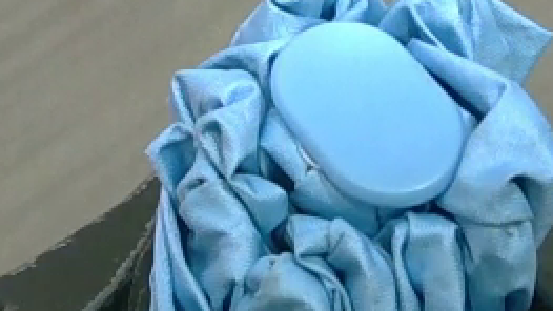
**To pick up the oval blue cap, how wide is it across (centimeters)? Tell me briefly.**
The span of the oval blue cap from edge to edge is 2.5 cm.

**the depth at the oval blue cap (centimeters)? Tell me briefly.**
The distance from the camera to the oval blue cap is 9.2 cm.

